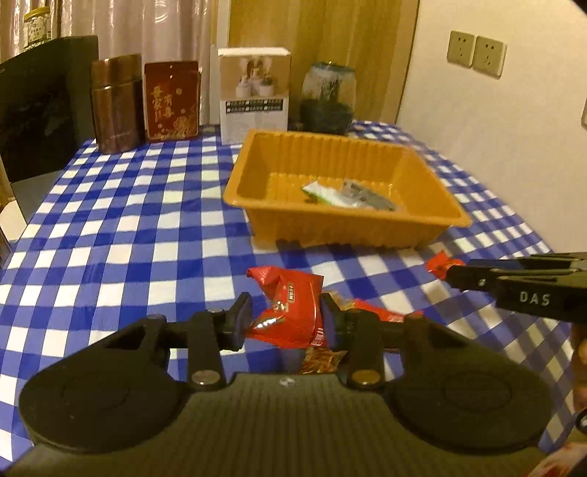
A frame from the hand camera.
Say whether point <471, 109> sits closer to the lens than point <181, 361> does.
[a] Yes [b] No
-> [b] No
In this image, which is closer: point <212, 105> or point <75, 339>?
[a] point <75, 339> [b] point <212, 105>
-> [a] point <75, 339>
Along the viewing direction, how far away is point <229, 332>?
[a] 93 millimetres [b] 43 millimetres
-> [a] 93 millimetres
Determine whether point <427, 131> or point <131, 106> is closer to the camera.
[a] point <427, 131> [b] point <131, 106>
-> [b] point <131, 106>
